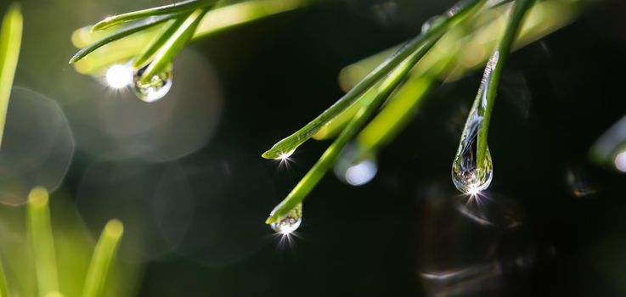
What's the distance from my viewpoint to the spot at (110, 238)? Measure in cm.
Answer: 8.1
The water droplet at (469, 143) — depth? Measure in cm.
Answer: 7.7
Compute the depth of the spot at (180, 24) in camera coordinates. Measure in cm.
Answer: 8.2
